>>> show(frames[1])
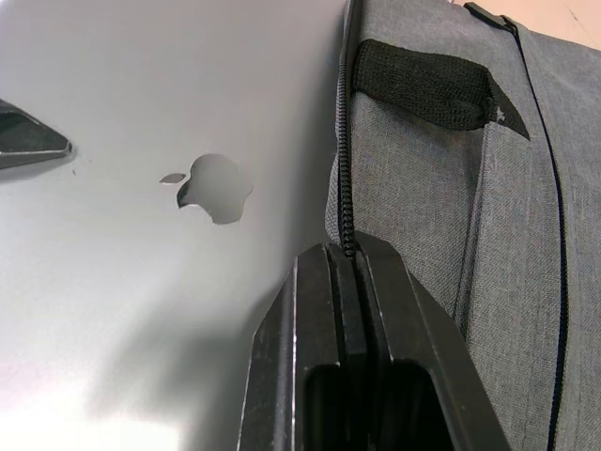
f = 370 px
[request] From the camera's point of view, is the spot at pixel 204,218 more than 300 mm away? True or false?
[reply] False.
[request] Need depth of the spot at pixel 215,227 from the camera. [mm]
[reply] About 112 mm.
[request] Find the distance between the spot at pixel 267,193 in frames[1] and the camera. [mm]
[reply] About 120 mm.
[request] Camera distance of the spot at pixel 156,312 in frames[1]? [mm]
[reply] About 96 mm.
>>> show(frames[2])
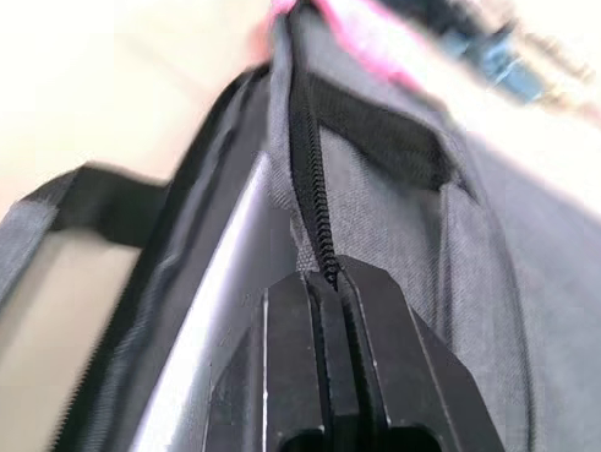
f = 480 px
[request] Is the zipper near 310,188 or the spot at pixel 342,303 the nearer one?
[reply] The spot at pixel 342,303.
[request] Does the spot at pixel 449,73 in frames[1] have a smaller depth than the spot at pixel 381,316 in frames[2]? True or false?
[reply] False.
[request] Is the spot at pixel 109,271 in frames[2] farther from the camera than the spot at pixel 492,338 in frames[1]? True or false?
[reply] True.
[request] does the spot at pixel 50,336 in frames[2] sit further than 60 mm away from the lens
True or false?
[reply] True.
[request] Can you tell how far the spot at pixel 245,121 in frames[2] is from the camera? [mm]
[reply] About 167 mm.
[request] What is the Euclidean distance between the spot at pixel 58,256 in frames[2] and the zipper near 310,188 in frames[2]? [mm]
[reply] About 88 mm.
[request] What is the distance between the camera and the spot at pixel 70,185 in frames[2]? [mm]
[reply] About 158 mm.
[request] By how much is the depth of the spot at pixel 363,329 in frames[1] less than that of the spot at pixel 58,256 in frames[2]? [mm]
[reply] 85 mm.
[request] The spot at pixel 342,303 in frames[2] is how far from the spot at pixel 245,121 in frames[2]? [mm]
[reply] About 106 mm.
